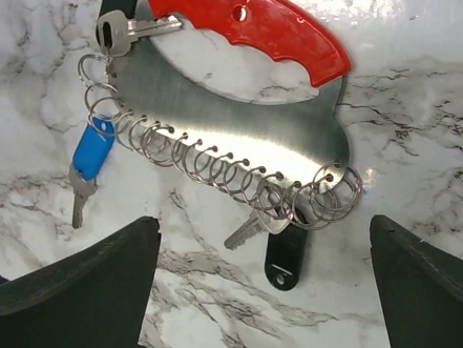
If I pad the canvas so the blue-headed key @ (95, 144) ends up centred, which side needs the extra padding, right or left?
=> Left.
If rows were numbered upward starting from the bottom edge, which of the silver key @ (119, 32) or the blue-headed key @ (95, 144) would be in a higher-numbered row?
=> The silver key.
